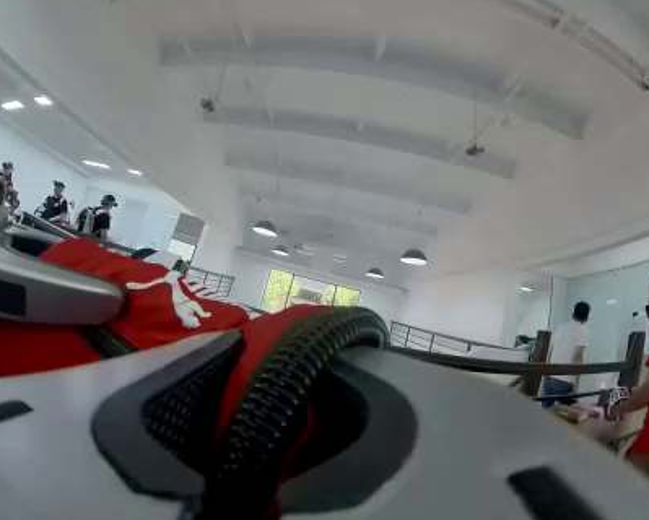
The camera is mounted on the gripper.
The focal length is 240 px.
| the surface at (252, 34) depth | 2.00 m |
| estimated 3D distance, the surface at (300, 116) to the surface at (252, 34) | 1.61 m |
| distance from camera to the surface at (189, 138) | 3.71 m |
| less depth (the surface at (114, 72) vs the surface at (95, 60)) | The surface at (95, 60) |
